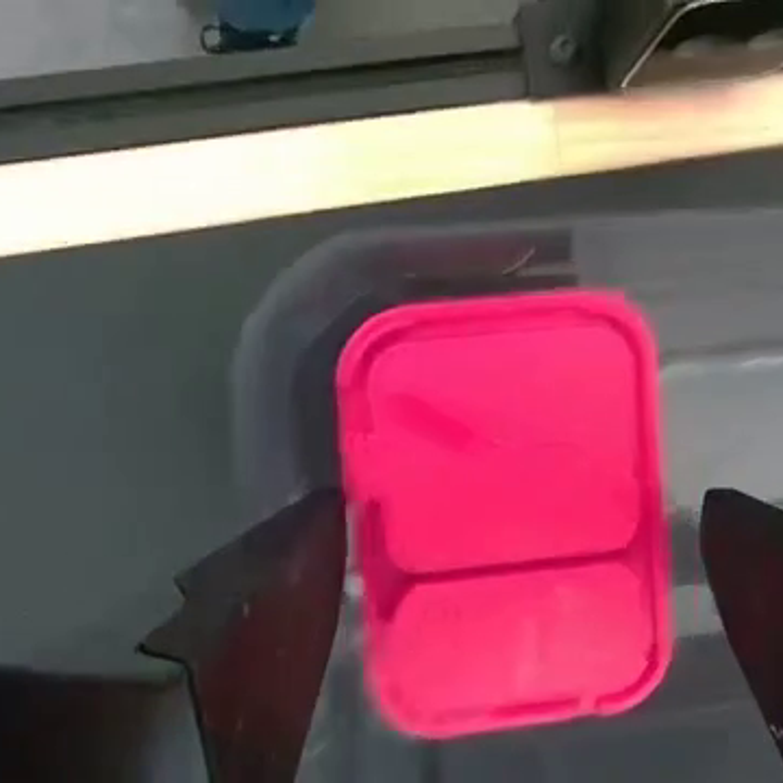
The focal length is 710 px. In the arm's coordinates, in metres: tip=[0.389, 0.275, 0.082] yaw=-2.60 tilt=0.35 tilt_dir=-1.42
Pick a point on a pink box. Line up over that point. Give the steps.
Pink box: pixel (503, 501)
Going straight down, the gripper lands at: (519, 513)
Offset right in the picture ≈ -0.003 m
Offset up in the picture ≈ 0.002 m
Picture right, in the arm's axes = (cos(yaw), sin(yaw)) = (cos(-2.60), sin(-2.60)) = (-0.857, -0.516)
Picture up, in the arm's axes = (-sin(yaw), cos(yaw)) = (0.516, -0.857)
Move = offset right · picture right + offset up · picture up = -0.003 · (-0.857, -0.516) + 0.002 · (0.516, -0.857) = (0.004, 0.000) m
Goal = tip + move = (0.389, 0.275) + (0.004, 0.000) = (0.393, 0.275) m
Distance to move = √(0.004² + 0.000²) = 0.004 m
Already lined up (within 0.02 m)? 0.004 < 0.02, so yes
